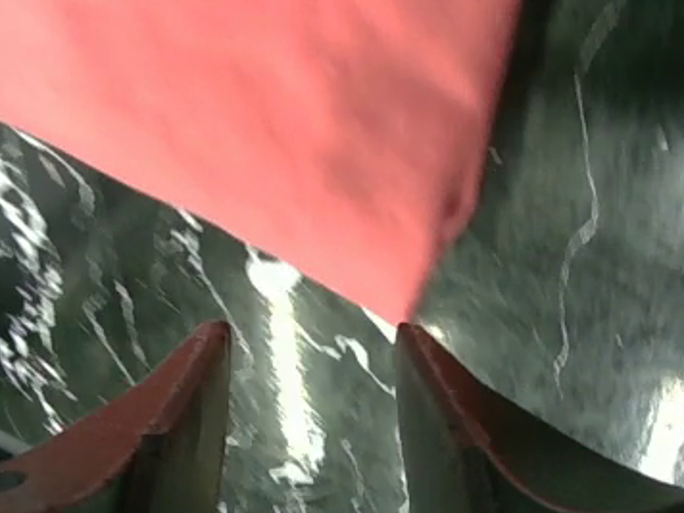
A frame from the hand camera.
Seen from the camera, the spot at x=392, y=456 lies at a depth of 27 centimetres.
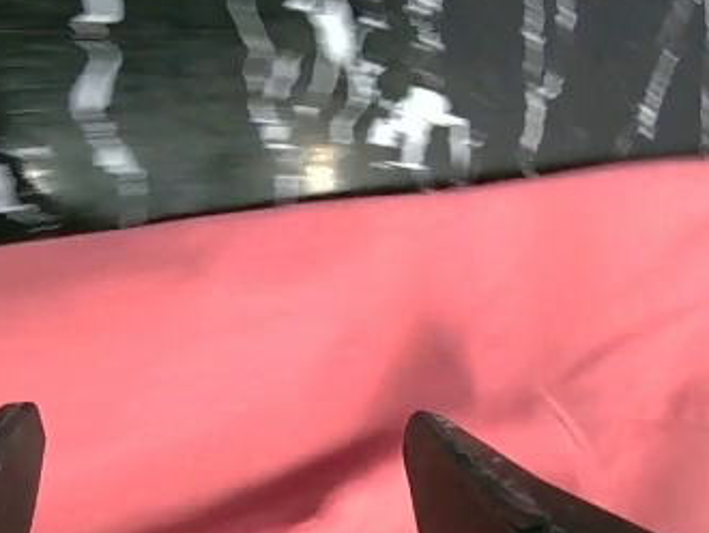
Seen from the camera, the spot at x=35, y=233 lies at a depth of 19 centimetres.
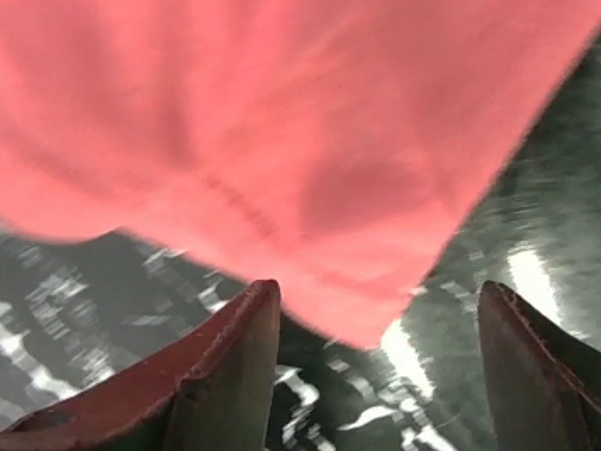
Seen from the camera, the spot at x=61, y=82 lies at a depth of 16 centimetres.
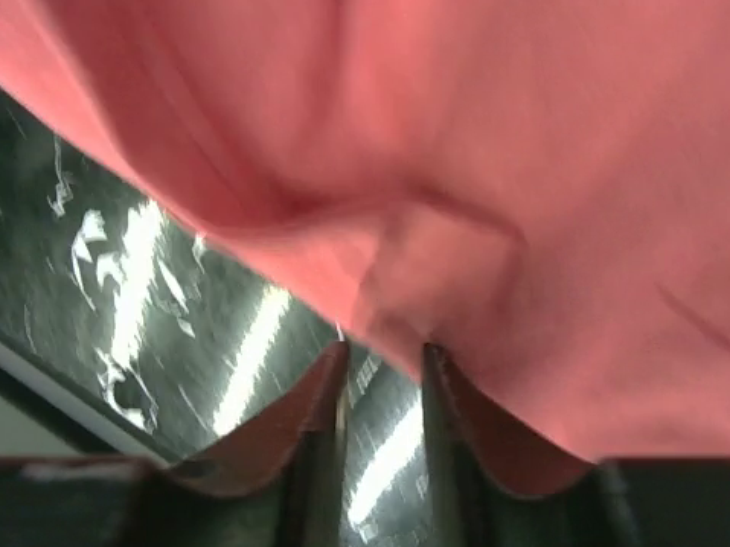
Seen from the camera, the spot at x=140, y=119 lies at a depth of 14 centimetres.
